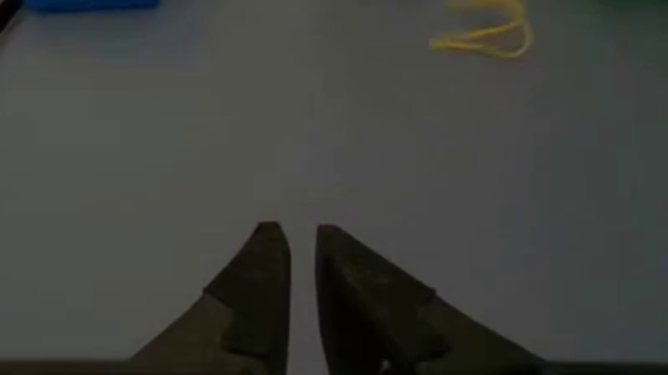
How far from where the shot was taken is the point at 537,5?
0.487 meters

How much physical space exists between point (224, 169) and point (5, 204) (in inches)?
5.87

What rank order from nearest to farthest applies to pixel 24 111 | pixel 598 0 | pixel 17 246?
pixel 17 246, pixel 24 111, pixel 598 0

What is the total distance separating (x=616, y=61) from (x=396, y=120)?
0.182 m

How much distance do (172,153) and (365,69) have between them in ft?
0.542

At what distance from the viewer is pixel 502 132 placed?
1.282ft

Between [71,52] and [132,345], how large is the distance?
28.3 centimetres

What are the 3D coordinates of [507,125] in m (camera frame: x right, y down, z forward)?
(0.118, -0.044, 0.396)

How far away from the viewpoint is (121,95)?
16.10 inches

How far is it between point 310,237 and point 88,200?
0.149 meters

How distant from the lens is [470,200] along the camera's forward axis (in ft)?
1.158

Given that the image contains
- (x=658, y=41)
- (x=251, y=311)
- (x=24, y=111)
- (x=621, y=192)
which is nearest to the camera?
(x=251, y=311)

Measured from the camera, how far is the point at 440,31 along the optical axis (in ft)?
1.522

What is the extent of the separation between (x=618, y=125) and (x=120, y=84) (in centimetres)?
36.6

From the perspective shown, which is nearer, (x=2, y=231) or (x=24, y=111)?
(x=2, y=231)

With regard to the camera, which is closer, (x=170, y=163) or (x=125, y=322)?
(x=125, y=322)

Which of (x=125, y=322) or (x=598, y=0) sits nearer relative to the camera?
(x=125, y=322)

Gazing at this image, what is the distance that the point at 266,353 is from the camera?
0.061 meters

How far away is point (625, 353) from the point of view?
0.969 ft

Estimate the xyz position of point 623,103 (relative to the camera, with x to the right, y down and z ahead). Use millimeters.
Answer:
(202, -60, 411)

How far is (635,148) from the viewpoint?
38.4cm

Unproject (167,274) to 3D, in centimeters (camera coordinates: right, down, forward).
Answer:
(-9.8, 5.1, 31.2)

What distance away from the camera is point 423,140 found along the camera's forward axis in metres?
0.385
